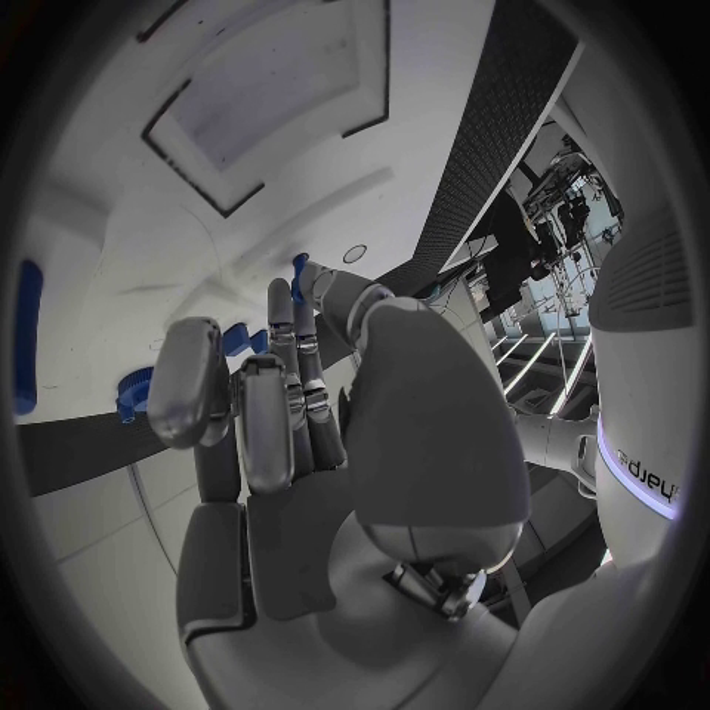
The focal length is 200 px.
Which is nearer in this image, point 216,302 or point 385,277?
point 216,302

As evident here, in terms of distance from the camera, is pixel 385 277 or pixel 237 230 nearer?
pixel 237 230

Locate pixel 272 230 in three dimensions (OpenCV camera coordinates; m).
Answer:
(-0.043, -0.054, 0.097)

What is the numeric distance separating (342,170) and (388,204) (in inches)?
2.19

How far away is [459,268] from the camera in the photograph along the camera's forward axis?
56.2 centimetres

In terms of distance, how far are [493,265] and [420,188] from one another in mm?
1174

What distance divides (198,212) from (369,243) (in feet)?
0.44

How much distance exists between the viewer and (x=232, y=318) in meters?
0.15

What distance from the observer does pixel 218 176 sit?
45 millimetres

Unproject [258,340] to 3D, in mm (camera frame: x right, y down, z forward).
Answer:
(-94, -9, 191)

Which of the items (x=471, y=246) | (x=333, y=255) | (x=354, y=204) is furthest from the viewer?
(x=471, y=246)

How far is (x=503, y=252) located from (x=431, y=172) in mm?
1262

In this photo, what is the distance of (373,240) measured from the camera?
6.45 inches

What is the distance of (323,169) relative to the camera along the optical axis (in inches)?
3.14

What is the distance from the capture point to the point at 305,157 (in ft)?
0.23

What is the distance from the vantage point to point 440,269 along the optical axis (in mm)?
443

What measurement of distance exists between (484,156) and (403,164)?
0.10m

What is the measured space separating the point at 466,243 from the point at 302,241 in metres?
0.58

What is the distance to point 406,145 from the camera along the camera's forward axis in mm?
87

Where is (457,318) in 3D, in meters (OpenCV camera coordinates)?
(0.764, -0.189, 1.292)

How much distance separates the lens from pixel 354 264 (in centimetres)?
18.1

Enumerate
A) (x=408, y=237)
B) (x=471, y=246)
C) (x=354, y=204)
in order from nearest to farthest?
(x=354, y=204) < (x=408, y=237) < (x=471, y=246)
